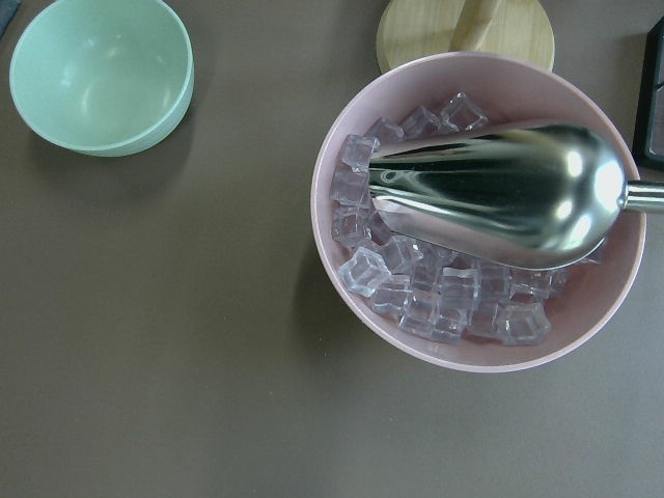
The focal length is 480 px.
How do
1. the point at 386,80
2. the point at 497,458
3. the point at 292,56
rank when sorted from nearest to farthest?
the point at 386,80
the point at 497,458
the point at 292,56

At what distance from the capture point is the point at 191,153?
1.296 feet

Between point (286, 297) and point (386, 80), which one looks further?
point (286, 297)

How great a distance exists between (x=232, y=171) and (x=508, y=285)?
229 millimetres

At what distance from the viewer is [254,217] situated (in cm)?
38.4

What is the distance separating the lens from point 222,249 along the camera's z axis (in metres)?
0.379

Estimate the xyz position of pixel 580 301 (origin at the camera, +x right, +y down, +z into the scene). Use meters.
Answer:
(0.155, 0.034, 0.301)

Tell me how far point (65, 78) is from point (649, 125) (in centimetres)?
47.1

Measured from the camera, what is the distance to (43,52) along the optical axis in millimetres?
367

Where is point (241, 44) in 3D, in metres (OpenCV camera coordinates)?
(-0.080, -0.176, 0.415)

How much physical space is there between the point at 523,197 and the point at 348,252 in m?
0.113

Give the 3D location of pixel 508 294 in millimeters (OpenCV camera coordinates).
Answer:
(114, 30, 311)

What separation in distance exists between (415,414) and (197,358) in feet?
0.551

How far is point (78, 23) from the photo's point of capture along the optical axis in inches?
14.76

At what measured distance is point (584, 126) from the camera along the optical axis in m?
0.305

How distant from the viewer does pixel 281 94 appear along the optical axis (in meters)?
0.405

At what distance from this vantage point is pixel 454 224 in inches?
11.39

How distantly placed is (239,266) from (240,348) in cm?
6.3

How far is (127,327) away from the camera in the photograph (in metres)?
0.367

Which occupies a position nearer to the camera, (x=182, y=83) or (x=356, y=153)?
(x=356, y=153)

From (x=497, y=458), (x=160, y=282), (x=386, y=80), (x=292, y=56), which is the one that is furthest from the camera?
(x=292, y=56)

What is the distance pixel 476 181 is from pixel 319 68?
0.197m

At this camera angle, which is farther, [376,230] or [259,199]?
[259,199]
